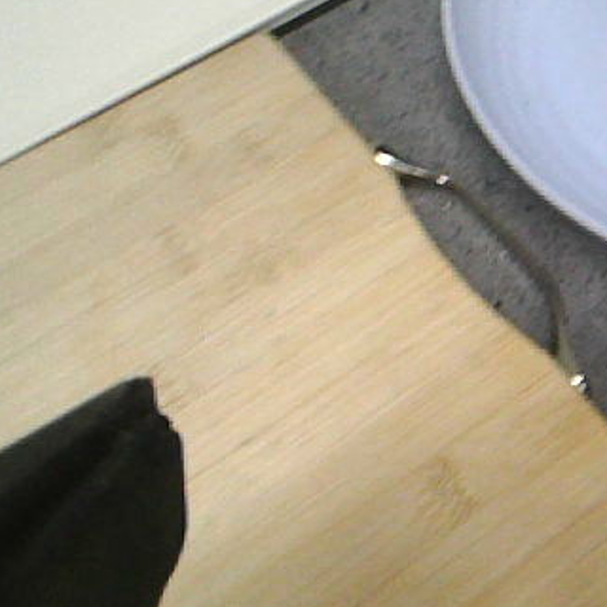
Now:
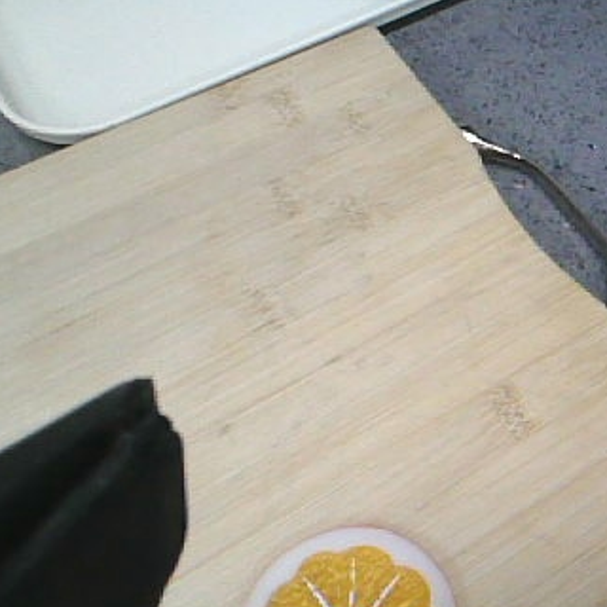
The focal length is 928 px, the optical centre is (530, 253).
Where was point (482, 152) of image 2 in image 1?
[402, 178]
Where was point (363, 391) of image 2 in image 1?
[281, 479]
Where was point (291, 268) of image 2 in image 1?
[192, 335]
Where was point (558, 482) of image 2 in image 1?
[505, 569]
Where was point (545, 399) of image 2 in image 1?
[486, 471]
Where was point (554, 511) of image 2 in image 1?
[502, 603]
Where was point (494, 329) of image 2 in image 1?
[425, 391]
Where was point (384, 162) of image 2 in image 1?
[291, 198]
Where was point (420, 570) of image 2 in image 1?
out of view
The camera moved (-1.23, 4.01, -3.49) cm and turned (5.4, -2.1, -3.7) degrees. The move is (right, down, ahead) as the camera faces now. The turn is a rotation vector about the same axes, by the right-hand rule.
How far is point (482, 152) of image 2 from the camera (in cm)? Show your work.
Same point in image 1: (402, 178)
Lens distortion: small
With the camera's turn undone = (402, 178) rotated by (-5.4, 2.1, 3.7) degrees = (439, 259)
Parallax in y = 259 - 152 = 107 px
Pixels from centre = 259 - 253 = 6 px
Depth = (focal length · move down - pixels from centre · move ahead) / parallax = (928 · 4.01 - 6 · (-3.49)) / 107 = (3721.28 - (-20.94)) / 107 = 3742.22 / 107 = 35.0 cm
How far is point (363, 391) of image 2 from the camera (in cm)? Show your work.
Same point in image 1: (281, 479)
Lens distortion: small
With the camera's turn undone = (281, 479) rotated by (-5.4, 2.1, 3.7) degrees = (294, 555)
Parallax in y = 555 - 391 = 164 px
Pixels from centre = 555 - 253 = 302 px
Depth = (focal length · move down - pixels from centre · move ahead) / parallax = (928 · 4.01 - 302 · (-3.49)) / 164 = (3721.28 - (-1053.98)) / 164 = 4775.26 / 164 = 29.1 cm
